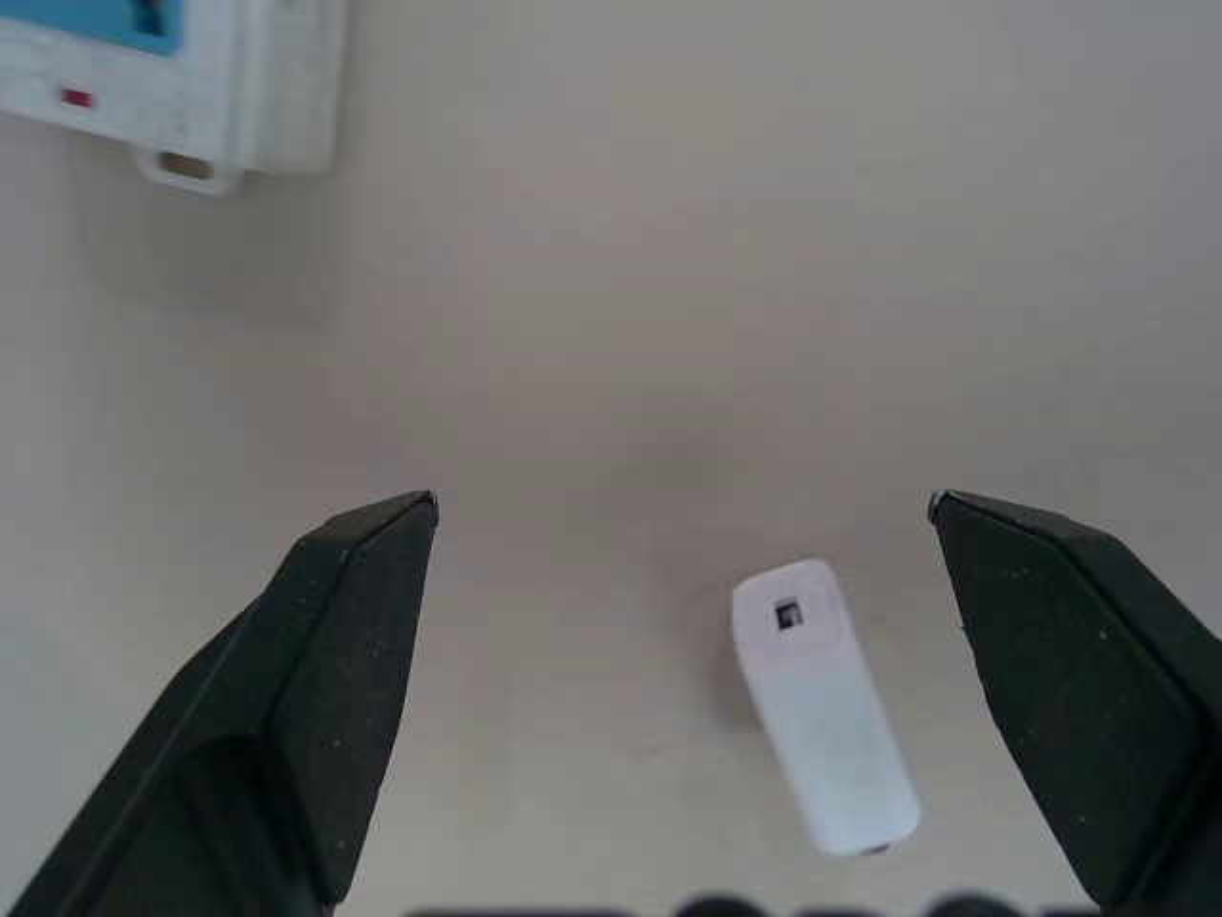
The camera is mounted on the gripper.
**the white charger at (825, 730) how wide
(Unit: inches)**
0.9 in or so.

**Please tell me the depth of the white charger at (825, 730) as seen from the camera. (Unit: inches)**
The camera is 5.9 in from the white charger at (825, 730).

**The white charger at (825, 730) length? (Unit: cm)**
Estimated 6.1 cm.

